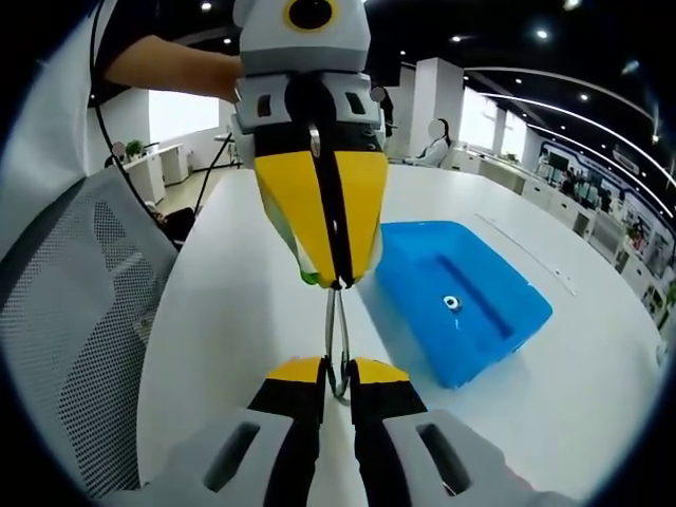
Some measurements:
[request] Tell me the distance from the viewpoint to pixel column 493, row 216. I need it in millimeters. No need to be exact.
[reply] It's roughly 452mm from the lens.
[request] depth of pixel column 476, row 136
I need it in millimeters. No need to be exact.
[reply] 3941mm from the camera.
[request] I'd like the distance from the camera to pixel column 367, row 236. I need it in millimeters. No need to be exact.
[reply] It's 80mm away.
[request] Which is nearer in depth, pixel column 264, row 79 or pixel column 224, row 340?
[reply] It looks like pixel column 264, row 79 is nearer.
